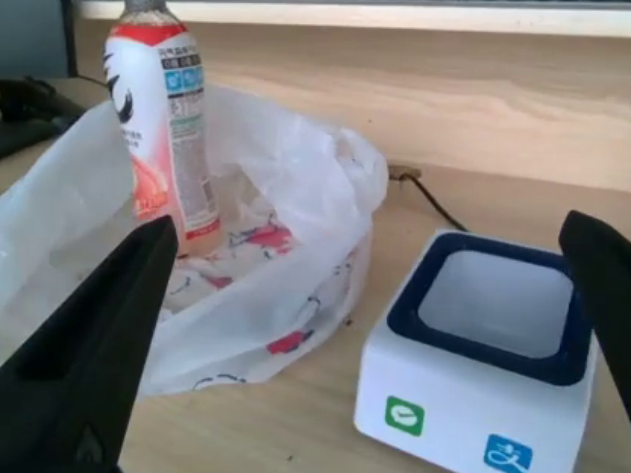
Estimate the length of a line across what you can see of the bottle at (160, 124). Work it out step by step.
Physical size ≈ 5.6 cm
Edges: (123, 132), (202, 117)
Size in pixels = √((202 - 123)² + (132 - 117)²) = 80 px
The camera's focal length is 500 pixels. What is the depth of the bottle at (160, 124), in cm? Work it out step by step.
Distance from the camera = focal length × physical size / size in pixels = 500 × 5.6 / 80 = 35.0 cm
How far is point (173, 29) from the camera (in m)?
0.33
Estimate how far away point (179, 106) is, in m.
0.35
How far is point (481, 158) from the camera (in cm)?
55.8
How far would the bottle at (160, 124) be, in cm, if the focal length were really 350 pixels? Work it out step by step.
Distance from the camera = focal length × physical size / size in pixels = 350 × 5.6 / 80 = 24.5 cm
